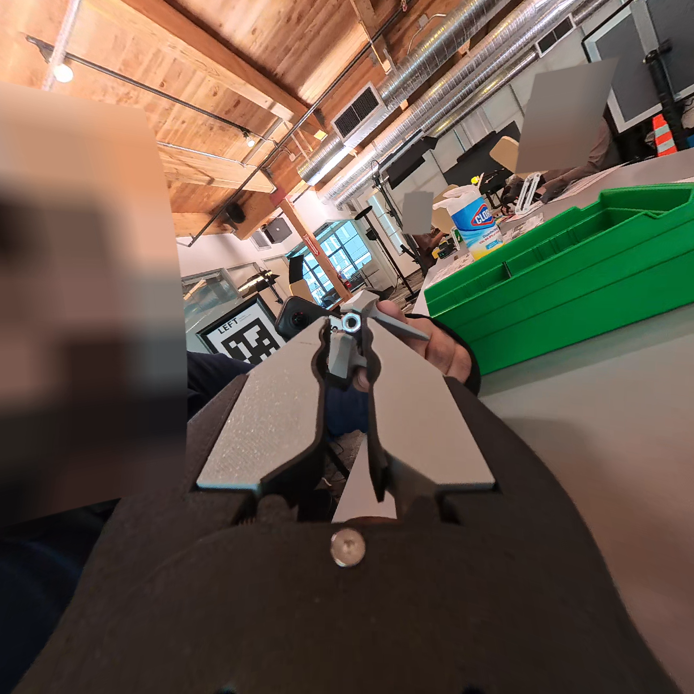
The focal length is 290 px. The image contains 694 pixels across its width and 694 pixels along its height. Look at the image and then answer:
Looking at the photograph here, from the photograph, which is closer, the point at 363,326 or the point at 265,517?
the point at 265,517

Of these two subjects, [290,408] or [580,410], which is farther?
[580,410]

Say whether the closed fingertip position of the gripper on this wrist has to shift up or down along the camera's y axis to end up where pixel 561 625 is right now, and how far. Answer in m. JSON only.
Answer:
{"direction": "down", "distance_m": 0.054}

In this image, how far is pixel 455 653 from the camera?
39mm

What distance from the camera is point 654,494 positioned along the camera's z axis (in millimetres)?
163

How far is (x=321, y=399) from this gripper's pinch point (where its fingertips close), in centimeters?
7.3

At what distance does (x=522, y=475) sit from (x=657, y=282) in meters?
0.331

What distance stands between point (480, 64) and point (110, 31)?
5.030 meters

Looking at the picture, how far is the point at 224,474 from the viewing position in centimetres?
6.5

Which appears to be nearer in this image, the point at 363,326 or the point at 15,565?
the point at 363,326

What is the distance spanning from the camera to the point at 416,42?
3821 mm

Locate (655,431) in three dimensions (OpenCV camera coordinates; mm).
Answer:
(203, 56, 191)

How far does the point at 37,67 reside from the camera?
6.586 feet

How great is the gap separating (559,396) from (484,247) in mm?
578

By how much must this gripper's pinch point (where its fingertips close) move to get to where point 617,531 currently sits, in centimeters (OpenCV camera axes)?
(14.8, 11.5, 0.6)

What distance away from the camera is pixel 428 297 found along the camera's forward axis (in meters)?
0.549

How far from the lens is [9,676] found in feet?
0.631

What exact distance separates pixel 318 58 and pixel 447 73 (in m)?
2.420

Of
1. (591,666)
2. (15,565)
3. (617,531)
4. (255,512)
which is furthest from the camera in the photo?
(15,565)

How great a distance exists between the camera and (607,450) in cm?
19.9

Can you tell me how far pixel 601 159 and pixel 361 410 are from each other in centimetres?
196.7

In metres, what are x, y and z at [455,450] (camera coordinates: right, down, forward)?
(0.027, 0.025, 0.071)

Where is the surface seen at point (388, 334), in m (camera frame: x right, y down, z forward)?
(0.017, -0.005, 0.118)

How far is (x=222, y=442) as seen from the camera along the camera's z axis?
7.3cm

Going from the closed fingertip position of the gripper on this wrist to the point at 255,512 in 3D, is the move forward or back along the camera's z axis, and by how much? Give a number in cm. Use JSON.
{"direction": "back", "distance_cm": 9.0}

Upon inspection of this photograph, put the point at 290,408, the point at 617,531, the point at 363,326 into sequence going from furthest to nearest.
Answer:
1. the point at 617,531
2. the point at 363,326
3. the point at 290,408

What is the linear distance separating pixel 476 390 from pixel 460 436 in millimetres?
189
